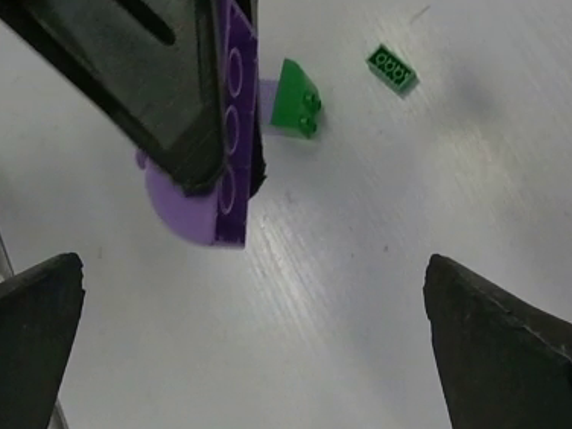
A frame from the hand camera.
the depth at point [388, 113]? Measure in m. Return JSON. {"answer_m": 0.402}
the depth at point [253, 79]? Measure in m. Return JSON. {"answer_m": 0.177}
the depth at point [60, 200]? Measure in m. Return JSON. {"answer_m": 0.486}
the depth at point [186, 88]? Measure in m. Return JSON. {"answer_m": 0.142}
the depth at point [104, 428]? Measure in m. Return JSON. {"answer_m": 0.448}
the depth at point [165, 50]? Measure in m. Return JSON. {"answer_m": 0.142}
